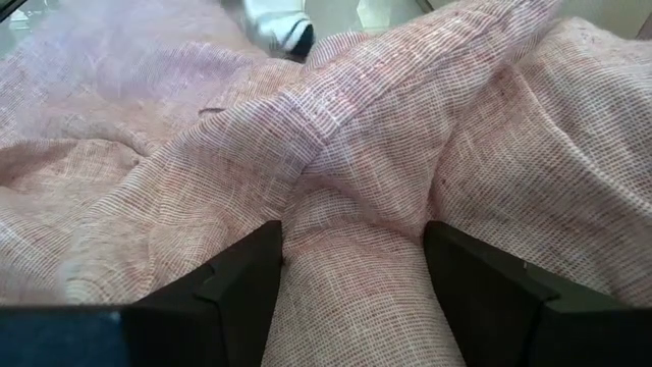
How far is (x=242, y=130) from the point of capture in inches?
3.82

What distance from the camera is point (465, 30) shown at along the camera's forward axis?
90 millimetres

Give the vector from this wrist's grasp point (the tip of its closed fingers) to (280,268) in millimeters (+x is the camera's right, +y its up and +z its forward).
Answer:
(-24, -7, -10)

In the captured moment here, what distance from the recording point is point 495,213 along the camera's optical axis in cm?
9.4

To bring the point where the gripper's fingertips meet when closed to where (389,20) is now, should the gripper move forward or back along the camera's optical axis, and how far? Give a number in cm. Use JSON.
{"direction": "forward", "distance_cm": 22.9}

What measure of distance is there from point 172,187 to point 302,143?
0.166 feet

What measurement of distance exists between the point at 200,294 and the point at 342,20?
0.340 m

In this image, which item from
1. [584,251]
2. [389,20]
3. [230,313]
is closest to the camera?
[230,313]

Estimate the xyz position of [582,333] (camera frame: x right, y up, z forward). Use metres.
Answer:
(0.039, -0.023, 0.049)

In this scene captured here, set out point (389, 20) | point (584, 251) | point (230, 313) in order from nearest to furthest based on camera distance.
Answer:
point (230, 313), point (584, 251), point (389, 20)

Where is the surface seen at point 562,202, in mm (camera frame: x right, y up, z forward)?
(62, -5, 85)

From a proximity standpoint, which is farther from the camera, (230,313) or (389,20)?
(389,20)

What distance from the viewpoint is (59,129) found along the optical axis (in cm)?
19.9

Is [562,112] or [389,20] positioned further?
[389,20]

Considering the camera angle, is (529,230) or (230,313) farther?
(529,230)

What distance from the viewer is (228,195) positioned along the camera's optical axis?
0.112m

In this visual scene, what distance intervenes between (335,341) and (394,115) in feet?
0.203

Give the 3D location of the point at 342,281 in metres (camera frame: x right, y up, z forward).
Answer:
(0.005, -0.027, 0.091)

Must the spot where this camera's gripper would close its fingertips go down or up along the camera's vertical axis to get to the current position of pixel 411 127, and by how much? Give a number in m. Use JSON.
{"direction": "up", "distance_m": 0.034}

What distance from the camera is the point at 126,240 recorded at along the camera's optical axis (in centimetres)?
10.0

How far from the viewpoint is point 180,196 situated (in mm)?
111

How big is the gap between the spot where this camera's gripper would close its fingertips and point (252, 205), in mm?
38

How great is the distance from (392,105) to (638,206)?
0.063 meters

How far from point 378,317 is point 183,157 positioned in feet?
0.261

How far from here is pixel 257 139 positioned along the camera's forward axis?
97mm

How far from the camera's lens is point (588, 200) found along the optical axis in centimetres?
8.2
